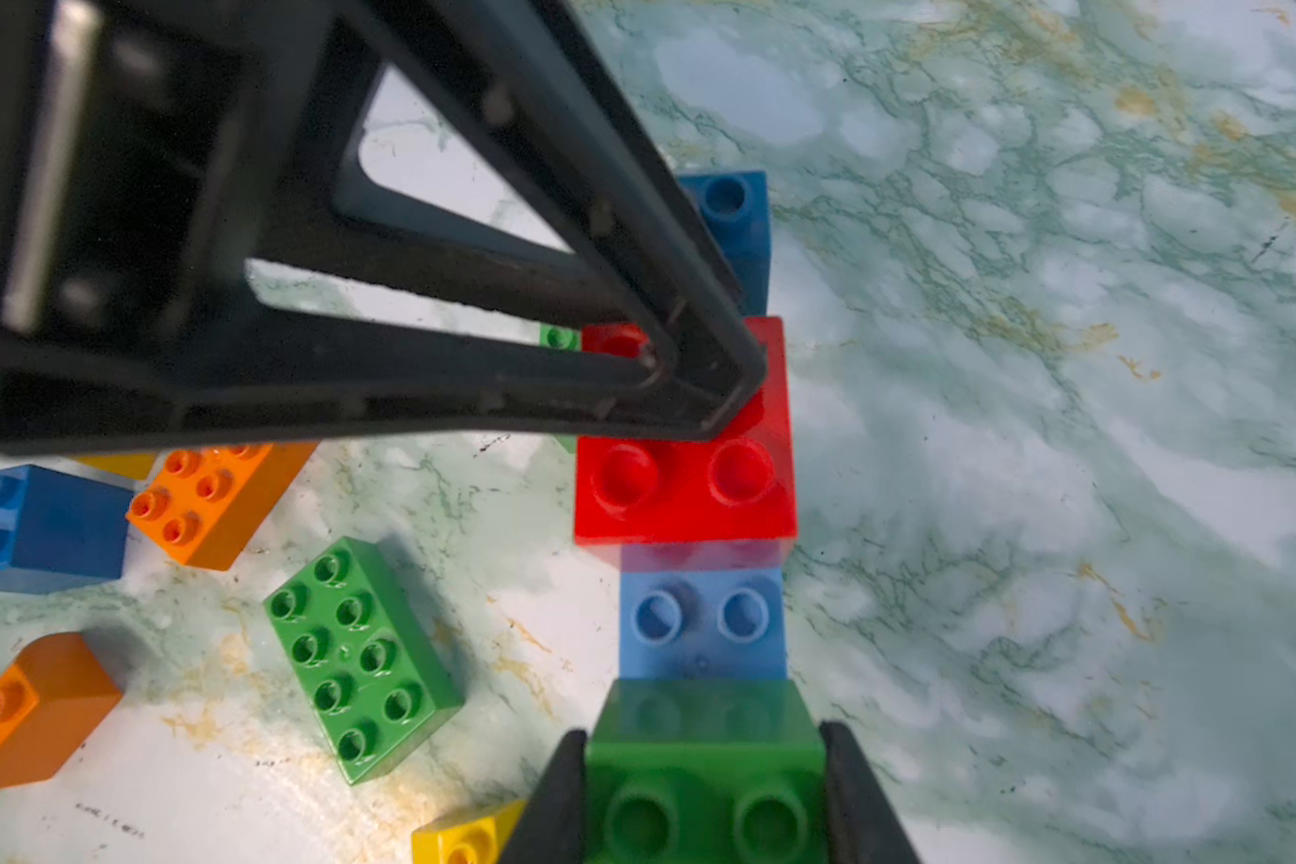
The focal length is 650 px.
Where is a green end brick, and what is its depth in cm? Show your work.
Pixel: (373, 677)
Edges: (308, 566), (411, 752)
Size in the image = √((411 - 308)² + (752 - 566)²) = 213 px
Real size ≈ 6.2 cm
Distance from the camera = focal length × real size / size in the image = 650 × 6.2 / 213 = 18.9 cm
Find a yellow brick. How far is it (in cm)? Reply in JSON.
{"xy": [458, 847], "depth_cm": 16.8}
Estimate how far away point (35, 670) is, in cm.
20.0
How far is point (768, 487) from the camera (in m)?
0.089
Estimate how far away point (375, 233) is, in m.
0.095
